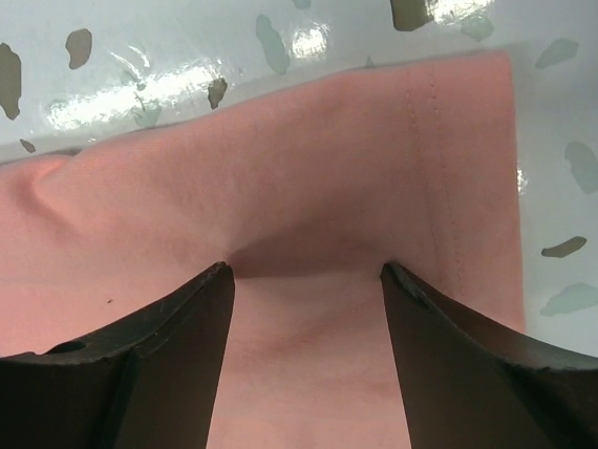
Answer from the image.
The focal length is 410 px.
The straight-line distance between the surface at (28, 19) and the surface at (114, 393) is 13.3 centimetres.
The surface at (286, 410) and the surface at (486, 219) are 12.0 centimetres apart.
From the lens, the surface at (136, 135) is about 14.3 centimetres away.
Seen from the camera, the surface at (114, 393) lies at a depth of 6.3 centimetres.
The surface at (63, 195) is at a depth of 14.9 centimetres.
